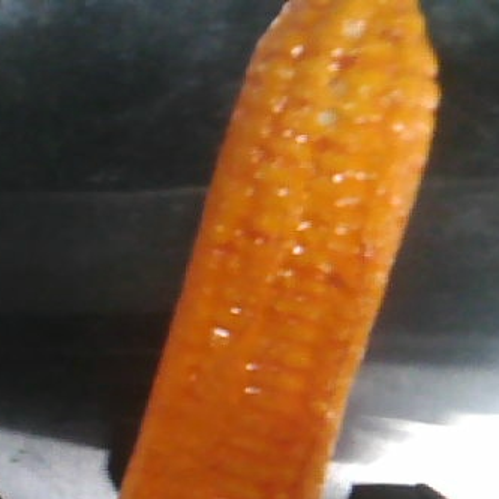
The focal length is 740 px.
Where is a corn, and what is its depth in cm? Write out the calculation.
Position in the image: (322, 156)
Edge pixels: (182, 292), (364, 348)
Size in pixels = sqrt((364 - 182)^2 + (348 - 292)^2) = 190 px
Physical size ≈ 3.4 cm
Distance = focal length * physical size / size in pixels = 740 * 3.4 / 190 = 13.2 cm
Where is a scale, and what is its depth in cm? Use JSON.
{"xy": [93, 104], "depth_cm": 16.7}
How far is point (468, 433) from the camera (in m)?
0.163
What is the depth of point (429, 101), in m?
0.127
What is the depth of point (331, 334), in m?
0.129
